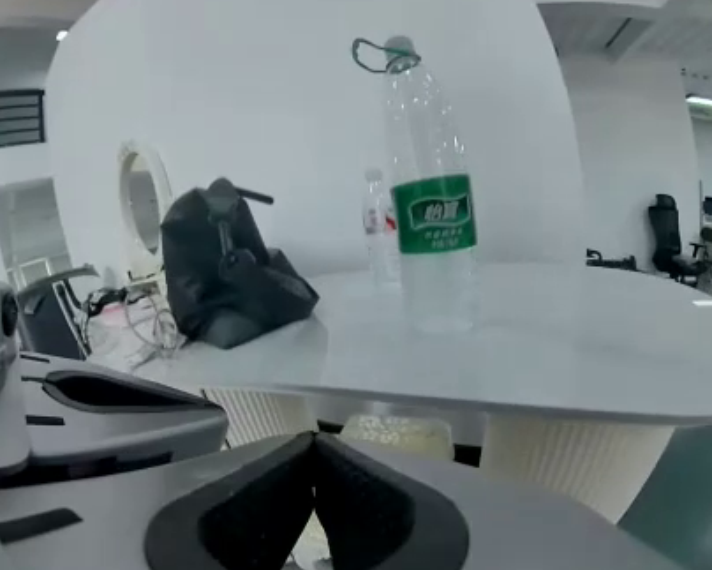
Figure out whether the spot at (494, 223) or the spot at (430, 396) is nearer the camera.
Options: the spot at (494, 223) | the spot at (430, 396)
the spot at (430, 396)
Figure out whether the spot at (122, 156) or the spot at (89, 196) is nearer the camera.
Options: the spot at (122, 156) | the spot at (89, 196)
the spot at (122, 156)
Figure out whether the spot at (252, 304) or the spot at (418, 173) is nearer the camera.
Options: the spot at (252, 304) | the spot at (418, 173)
the spot at (418, 173)
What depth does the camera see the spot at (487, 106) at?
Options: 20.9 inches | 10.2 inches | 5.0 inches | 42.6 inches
20.9 inches
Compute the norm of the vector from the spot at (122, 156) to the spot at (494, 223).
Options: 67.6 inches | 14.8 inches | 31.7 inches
67.6 inches
